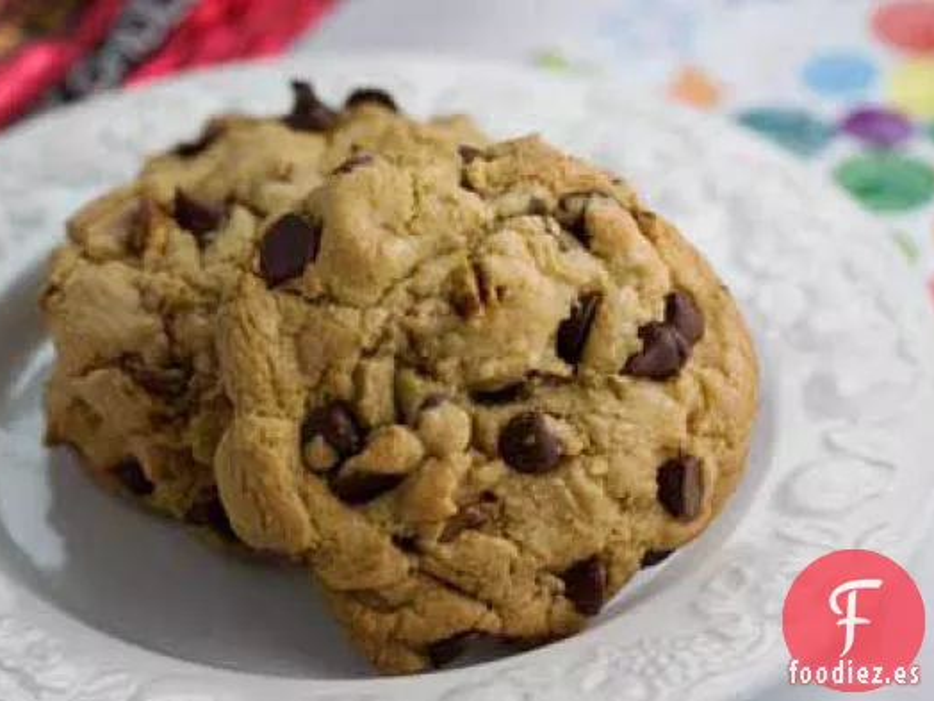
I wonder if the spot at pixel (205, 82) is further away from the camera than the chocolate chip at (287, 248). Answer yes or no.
yes
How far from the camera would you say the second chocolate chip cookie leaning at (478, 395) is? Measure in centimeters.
40.2 centimetres
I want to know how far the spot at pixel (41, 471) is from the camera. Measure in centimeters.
46.2 centimetres
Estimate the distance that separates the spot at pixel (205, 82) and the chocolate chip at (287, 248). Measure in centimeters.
14.5 centimetres
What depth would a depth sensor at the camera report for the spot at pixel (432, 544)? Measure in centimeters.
39.8 centimetres
